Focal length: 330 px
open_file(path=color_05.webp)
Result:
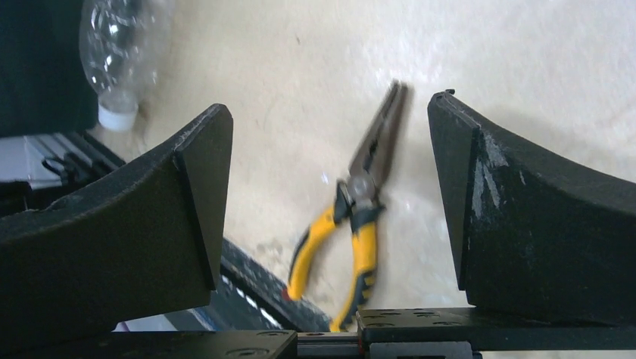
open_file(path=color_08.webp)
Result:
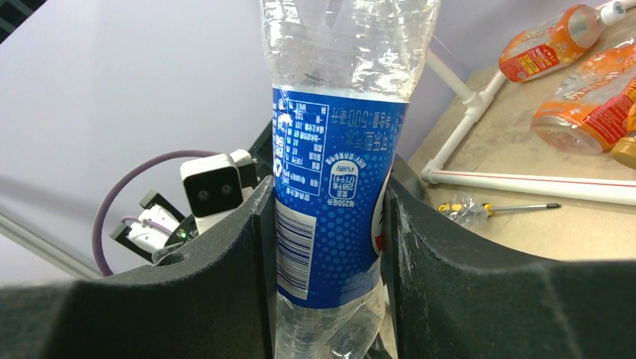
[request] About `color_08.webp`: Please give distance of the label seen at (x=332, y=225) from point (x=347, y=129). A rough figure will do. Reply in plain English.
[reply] About 3 cm, straight-line.
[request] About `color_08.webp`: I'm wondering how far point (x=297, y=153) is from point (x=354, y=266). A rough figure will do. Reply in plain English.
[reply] Looks like 5 cm.
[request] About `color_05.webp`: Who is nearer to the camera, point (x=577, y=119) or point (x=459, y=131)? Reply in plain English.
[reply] Should be point (x=459, y=131).
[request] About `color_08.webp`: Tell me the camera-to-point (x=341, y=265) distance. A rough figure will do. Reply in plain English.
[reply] That's 12 cm.
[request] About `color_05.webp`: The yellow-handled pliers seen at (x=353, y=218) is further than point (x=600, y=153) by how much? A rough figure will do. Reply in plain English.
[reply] It's 6 cm farther away.
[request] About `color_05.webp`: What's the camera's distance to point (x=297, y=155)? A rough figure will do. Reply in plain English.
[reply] I'd estimate 26 cm.
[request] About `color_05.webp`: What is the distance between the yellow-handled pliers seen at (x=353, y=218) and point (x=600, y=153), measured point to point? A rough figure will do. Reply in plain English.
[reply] Approximately 13 cm.
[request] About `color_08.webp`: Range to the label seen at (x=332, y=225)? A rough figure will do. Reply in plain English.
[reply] Approximately 12 cm.
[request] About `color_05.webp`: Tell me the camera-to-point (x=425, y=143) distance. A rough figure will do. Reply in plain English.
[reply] It's about 20 cm away.
